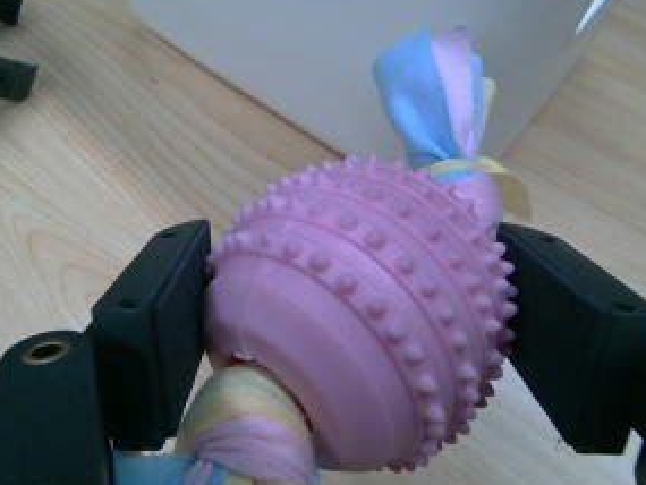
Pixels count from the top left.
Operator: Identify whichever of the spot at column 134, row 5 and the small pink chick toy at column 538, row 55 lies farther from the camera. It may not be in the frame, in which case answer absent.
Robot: absent
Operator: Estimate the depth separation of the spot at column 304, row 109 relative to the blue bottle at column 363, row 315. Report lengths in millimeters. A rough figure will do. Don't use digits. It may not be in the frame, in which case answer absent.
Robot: absent
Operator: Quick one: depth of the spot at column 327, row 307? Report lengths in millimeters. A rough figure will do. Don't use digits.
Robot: Seventy-five millimetres
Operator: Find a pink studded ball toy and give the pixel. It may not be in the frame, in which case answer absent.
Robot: column 366, row 318
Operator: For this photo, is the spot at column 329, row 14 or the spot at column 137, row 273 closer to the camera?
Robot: The spot at column 137, row 273
